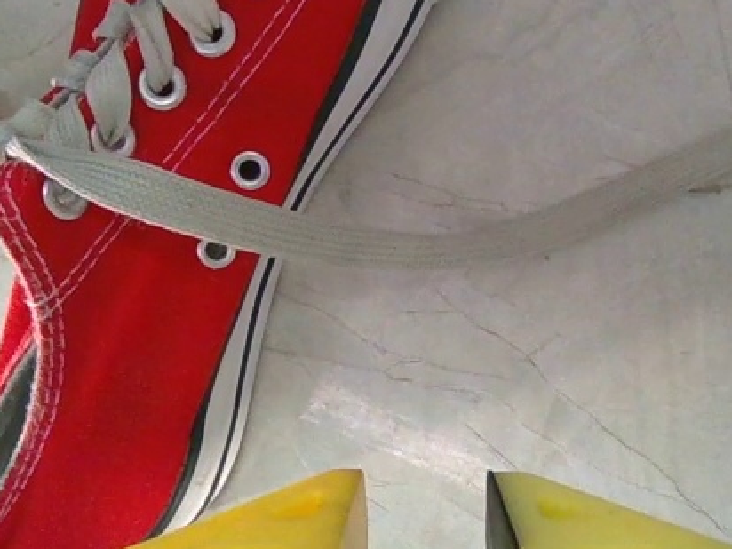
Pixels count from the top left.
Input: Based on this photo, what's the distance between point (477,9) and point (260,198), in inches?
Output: about 2.7 in
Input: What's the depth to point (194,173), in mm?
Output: about 150 mm
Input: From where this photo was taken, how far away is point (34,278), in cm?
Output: about 13.8 cm
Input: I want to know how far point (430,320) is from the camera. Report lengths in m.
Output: about 0.177 m
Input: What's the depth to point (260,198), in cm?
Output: about 15.3 cm
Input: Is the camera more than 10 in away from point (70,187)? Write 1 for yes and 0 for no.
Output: 0
